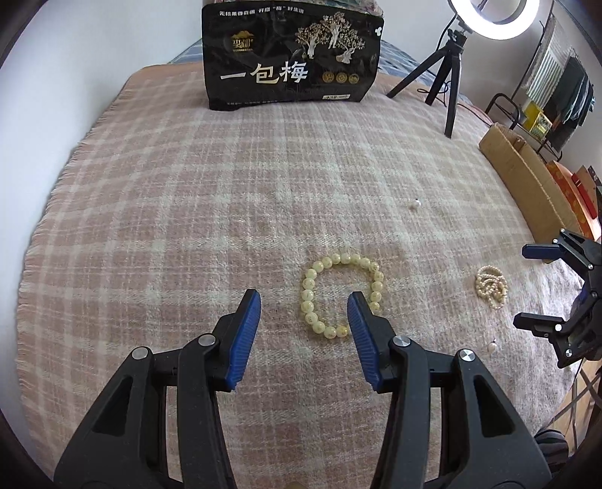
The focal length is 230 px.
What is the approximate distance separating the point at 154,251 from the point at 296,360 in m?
0.124

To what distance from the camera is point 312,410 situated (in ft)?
0.366

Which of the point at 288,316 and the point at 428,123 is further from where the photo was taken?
the point at 428,123

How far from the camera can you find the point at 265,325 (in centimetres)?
13.5

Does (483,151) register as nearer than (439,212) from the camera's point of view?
No

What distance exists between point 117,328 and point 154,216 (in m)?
0.092

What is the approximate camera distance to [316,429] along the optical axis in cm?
10.5

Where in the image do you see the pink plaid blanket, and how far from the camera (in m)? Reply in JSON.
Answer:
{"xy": [181, 196], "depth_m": 0.172}

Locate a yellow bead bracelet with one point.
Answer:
(309, 283)

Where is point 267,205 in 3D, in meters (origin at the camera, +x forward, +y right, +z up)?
(0.179, -0.027, 0.025)

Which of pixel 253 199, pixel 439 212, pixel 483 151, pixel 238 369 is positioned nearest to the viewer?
pixel 238 369

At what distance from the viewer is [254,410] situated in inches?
4.20

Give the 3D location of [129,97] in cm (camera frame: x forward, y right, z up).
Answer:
(25.9, -29.5, 24.0)

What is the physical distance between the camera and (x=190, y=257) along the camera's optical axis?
5.83 inches

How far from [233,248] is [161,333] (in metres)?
0.077

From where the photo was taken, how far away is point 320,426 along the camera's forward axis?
4.19 inches

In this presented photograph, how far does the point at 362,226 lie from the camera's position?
7.18 inches

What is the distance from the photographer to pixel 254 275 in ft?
0.491

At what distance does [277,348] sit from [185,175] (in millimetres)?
161
